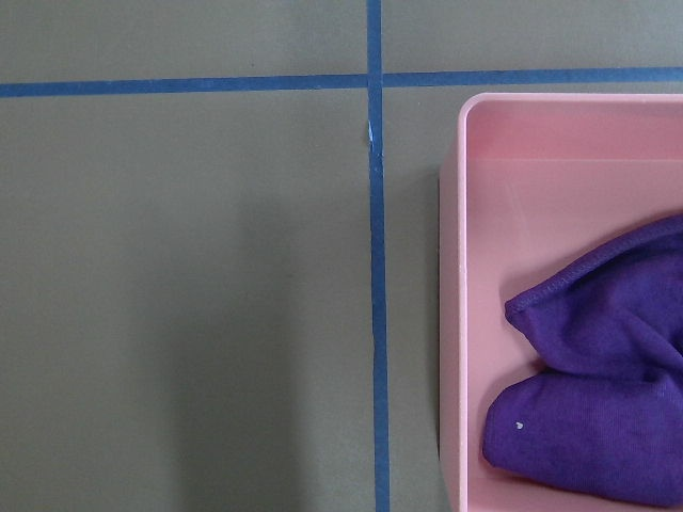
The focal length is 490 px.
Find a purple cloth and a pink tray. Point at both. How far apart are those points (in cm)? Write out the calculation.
Purple cloth: at (591, 426), depth ≈ 30.2 cm
Pink tray: at (549, 175), depth ≈ 34.6 cm
Gap in the image plane ≈ 16.1 cm
Depth gap = 34.6 - 30.2 = 4.4 cm
Distance = √(gap in the image plane² + depth gap²) = √(16.1² + 4.4²) = 16.7 cm
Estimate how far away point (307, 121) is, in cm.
35.2
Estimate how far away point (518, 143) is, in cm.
31.6
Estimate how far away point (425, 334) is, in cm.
34.6
